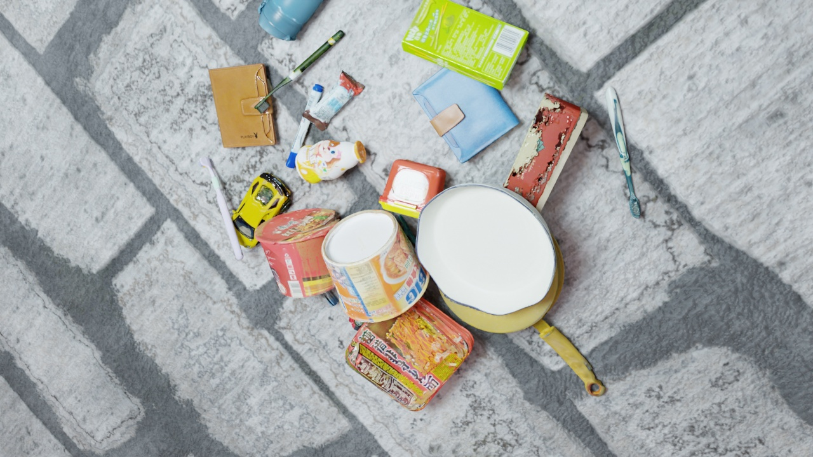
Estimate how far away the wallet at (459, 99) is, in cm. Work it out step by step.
Edge pixels: (438, 71), (490, 144)
Physical size across the view ≈ 13.1 cm
Apparent size = √((490 − 438)² + (144 − 71)²) = 90 px
Focal length ≈ 580 px
Depth = focal length × physical size ÷ apparent size = 580 × 13.1 ÷ 90 = 84.4 cm
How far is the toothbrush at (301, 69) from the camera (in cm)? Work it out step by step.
Edge pixels: (258, 110), (342, 30)
Physical size across the view ≈ 18.1 cm
Apparent size = √((342 − 258)² + (110 − 30)²) = 116 px
Depth = focal length × physical size ÷ apparent size = 580 × 18.1 ÷ 116 = 90.5 cm
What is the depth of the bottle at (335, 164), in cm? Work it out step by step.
Edge pixels: (295, 166), (366, 152)
Physical size across the view ≈ 11.4 cm
Apparent size = √((366 − 295)² + (166 − 152)²) = 72 px
Depth = focal length × physical size ÷ apparent size = 580 × 11.4 ÷ 72 = 91.8 cm
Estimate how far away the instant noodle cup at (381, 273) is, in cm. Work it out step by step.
Edge pixels: (344, 217), (398, 315)
Physical size across the view ≈ 17.0 cm
Apparent size = √((398 − 344)² + (315 − 217)²) = 112 px
Depth = focal length × physical size ÷ apparent size = 580 × 17.0 ÷ 112 = 88.0 cm
